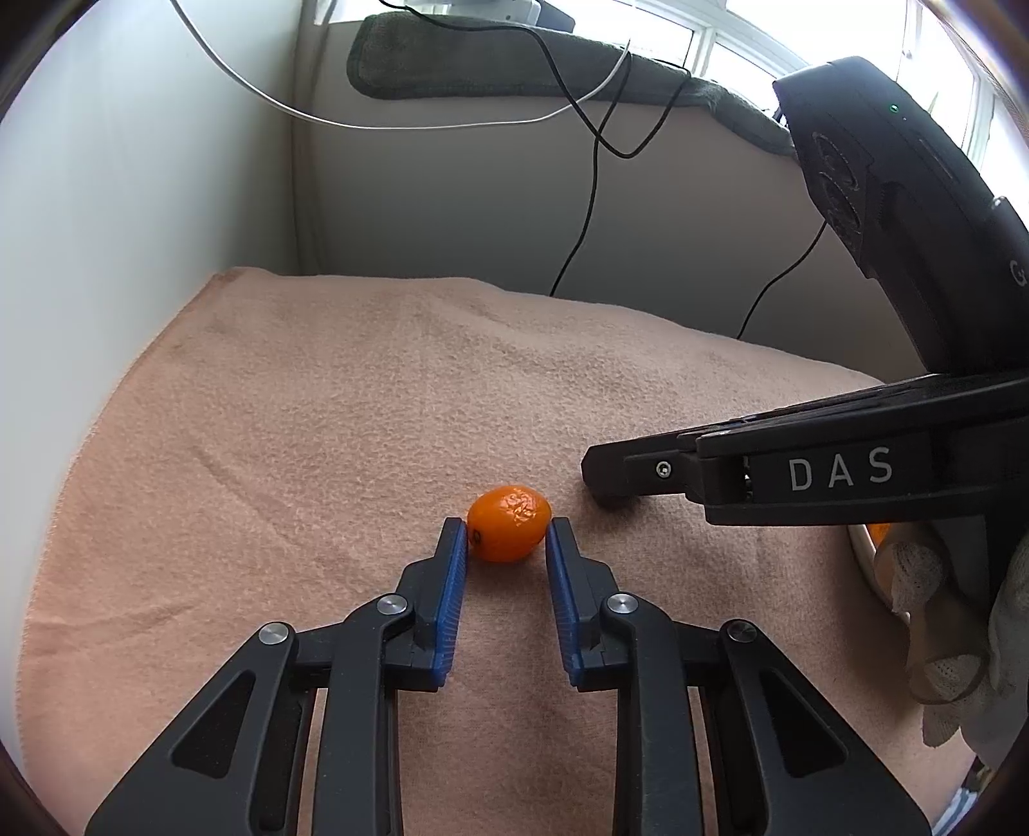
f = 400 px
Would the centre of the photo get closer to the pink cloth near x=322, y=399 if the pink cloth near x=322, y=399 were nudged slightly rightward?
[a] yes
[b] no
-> [a]
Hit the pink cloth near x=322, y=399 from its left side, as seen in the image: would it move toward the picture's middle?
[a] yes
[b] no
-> [a]
